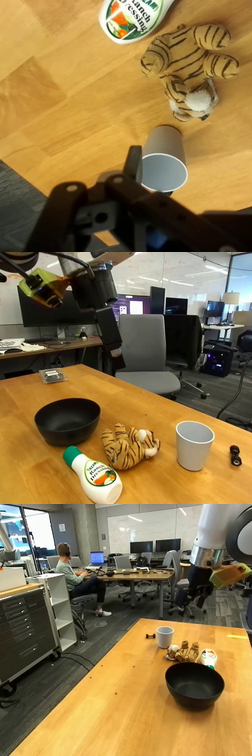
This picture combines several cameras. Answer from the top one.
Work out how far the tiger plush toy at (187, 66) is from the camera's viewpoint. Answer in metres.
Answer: Roughly 0.296m from the viewpoint.
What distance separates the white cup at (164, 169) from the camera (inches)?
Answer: It's 15.9in away.
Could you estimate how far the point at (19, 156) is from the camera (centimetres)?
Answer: About 53.9cm.
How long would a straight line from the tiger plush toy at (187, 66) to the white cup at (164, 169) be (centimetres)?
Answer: Roughly 17.6cm in a straight line.
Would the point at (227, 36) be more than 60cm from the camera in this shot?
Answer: No.
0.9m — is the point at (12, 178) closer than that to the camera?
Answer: No.
